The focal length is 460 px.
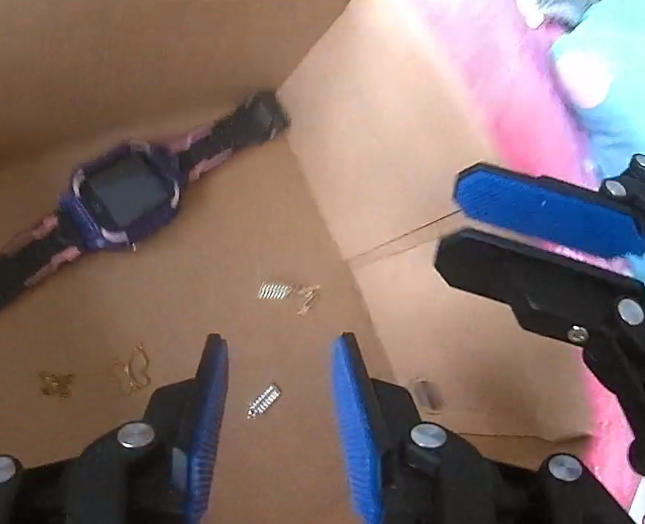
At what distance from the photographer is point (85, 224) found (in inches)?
6.33

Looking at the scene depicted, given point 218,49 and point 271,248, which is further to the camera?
point 271,248

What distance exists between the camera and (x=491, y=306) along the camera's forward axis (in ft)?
0.58

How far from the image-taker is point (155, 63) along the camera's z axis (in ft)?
0.50

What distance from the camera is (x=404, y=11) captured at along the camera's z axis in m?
0.15

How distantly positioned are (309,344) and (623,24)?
1.404 feet

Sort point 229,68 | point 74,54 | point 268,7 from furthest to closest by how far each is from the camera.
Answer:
point 229,68
point 268,7
point 74,54

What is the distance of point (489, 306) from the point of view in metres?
0.18

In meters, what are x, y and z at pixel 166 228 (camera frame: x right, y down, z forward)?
(-0.067, -0.014, 0.189)

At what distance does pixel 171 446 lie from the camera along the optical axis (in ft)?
0.25

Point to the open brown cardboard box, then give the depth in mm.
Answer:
(140,53), 141 mm

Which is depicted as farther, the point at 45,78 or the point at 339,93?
the point at 339,93

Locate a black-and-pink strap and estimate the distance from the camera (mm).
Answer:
(50, 245), 156 mm

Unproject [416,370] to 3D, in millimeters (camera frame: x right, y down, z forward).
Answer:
(48, 54, 223)

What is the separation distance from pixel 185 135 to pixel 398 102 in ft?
0.32

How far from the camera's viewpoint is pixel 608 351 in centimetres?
8.7

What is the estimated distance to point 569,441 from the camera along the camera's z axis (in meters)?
0.16

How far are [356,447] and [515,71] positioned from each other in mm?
372

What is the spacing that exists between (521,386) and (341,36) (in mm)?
168
